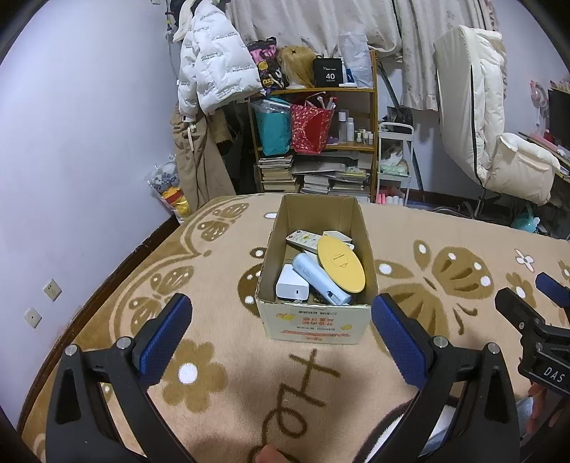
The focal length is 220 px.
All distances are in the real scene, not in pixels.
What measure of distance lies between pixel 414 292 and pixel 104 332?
612 mm

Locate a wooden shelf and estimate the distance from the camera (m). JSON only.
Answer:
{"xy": [351, 147], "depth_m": 1.070}

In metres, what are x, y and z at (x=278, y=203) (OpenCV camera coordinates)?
(-0.011, -0.084, 0.627)

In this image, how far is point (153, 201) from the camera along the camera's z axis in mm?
1186

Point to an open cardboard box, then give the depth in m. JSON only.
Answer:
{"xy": [314, 326], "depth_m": 0.258}

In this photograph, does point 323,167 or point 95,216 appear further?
point 323,167

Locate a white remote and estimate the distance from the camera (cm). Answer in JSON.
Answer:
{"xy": [303, 239], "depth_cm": 42.5}

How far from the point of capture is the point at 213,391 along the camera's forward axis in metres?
0.235

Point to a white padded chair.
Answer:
[499,142]

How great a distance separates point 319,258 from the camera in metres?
0.355

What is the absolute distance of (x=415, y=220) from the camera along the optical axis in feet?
1.658

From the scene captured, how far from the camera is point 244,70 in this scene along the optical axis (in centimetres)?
73.9

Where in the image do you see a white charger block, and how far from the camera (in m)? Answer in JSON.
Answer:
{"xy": [291, 286], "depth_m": 0.332}

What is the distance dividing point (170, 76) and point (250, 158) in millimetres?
840

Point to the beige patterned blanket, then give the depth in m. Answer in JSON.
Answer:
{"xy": [221, 285], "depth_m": 0.394}

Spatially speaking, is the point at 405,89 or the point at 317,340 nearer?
the point at 317,340

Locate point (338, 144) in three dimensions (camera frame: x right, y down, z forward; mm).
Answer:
(310, -483, 1105)

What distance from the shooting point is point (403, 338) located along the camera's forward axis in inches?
2.83

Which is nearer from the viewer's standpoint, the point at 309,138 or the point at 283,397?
the point at 283,397

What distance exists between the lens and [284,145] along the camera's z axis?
3.657 feet

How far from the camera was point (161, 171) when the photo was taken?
1136mm

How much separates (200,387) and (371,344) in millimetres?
257

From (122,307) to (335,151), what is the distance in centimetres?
117.9
